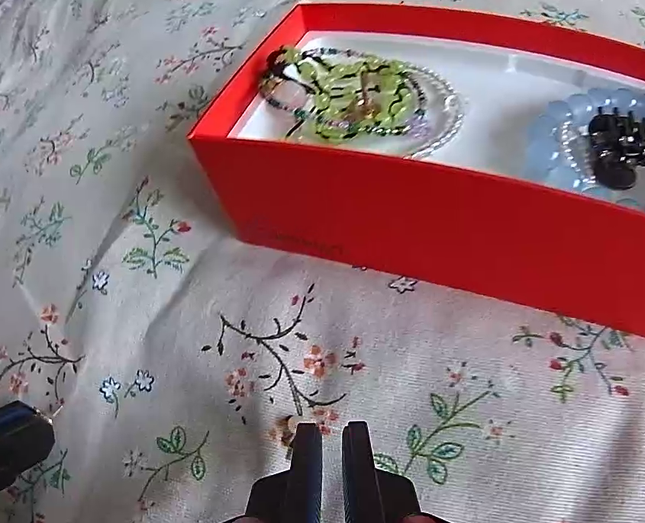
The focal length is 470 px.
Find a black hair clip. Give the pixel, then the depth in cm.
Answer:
(622,142), 12.3 cm

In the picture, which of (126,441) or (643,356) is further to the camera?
(126,441)

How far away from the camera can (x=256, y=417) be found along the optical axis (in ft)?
0.481

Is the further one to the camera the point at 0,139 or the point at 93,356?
the point at 0,139

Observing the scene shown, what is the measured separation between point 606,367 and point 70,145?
0.949ft

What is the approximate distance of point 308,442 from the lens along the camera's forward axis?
0.105m

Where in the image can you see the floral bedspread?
(598, 466)

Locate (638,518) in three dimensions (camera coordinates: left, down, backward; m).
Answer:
(-0.093, 0.073, -0.100)

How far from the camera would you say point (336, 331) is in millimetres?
155

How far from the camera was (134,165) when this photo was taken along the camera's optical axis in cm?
21.8

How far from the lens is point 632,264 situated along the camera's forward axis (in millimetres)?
109

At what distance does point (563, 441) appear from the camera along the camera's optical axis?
11.9 centimetres

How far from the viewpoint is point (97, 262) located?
18.9cm

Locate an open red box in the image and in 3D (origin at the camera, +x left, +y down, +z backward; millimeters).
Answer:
(484, 245), at (-47, -5, -131)

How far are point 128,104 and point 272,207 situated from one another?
16.1cm

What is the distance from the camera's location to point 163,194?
0.200 metres

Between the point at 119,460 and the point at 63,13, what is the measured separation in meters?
0.484

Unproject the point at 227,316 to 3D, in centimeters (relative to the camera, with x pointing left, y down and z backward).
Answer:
(3.4, 1.9, -16.6)

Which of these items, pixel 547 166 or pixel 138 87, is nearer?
pixel 547 166

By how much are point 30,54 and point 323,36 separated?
0.420 metres
